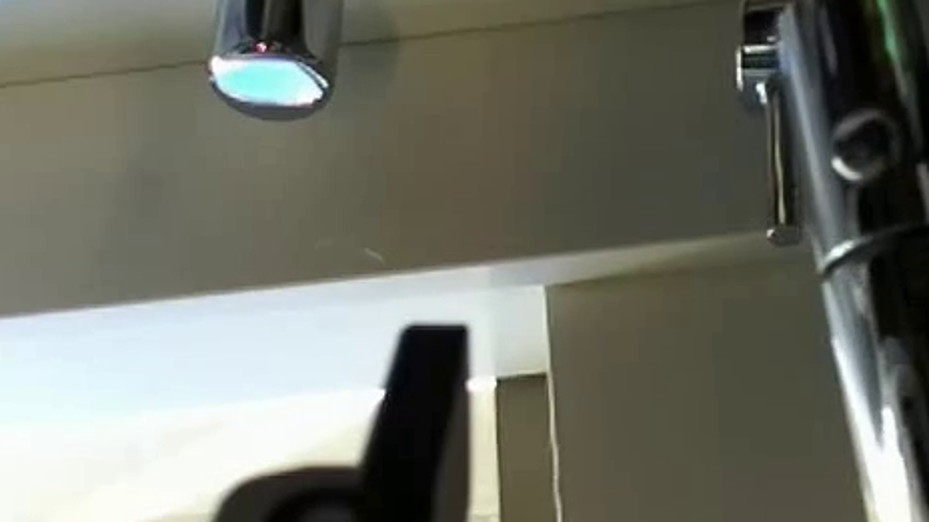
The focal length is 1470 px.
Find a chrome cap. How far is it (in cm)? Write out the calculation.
Position in the image: (283, 3)
Endpoints: (216, 6), (342, 15)
Span in the image = sqrt((342 - 216)**2 + (15 - 6)**2) = 126 px
Real span ~ 4.0 cm
Distance from the camera = focal length * real span / span in the image = 1470 * 4.0 / 126 = 46.7 cm
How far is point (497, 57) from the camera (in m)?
0.546
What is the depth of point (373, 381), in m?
0.581
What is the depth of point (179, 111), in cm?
54.7
